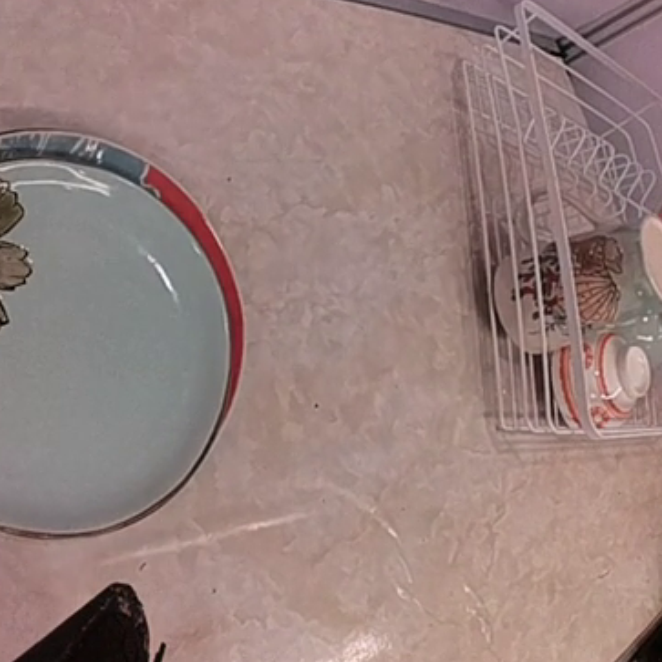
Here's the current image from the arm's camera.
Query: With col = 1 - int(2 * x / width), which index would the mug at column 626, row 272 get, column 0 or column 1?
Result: Column 0
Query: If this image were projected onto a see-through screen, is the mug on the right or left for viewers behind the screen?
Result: Left
